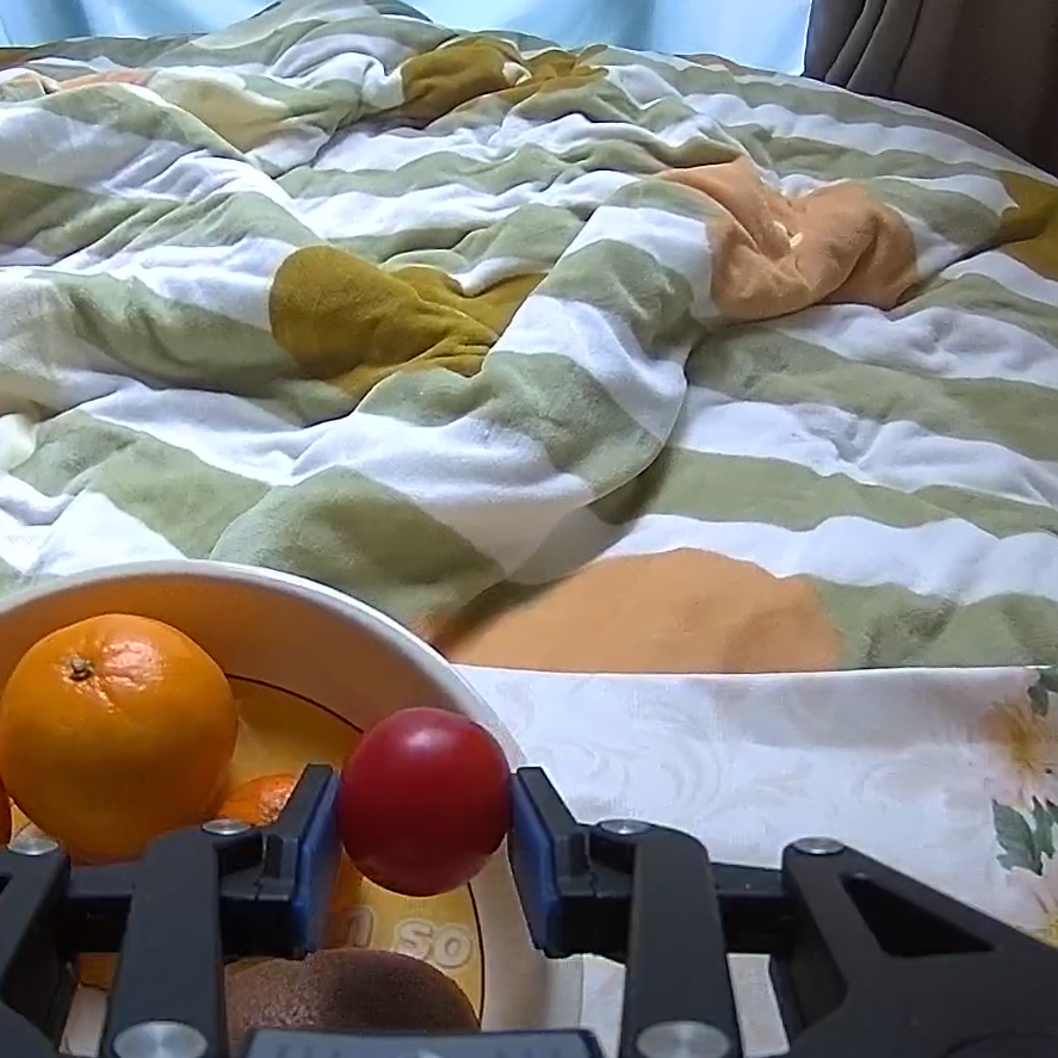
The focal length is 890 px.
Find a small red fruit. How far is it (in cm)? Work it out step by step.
Location: (427, 799)
Opposite edges: (424, 707), (424, 896)
Apparent size = 896 - 707 = 189 px
Actual size ~ 3.0 cm
Depth = focal length * actual size / apparent size = 890 * 3.0 / 189 = 14.1 cm
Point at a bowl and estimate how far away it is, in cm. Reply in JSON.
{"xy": [288, 608], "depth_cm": 21.7}
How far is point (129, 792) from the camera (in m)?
0.181
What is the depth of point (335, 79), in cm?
81.8
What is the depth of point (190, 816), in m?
0.188
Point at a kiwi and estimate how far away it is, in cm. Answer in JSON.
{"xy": [353, 992], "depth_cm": 15.1}
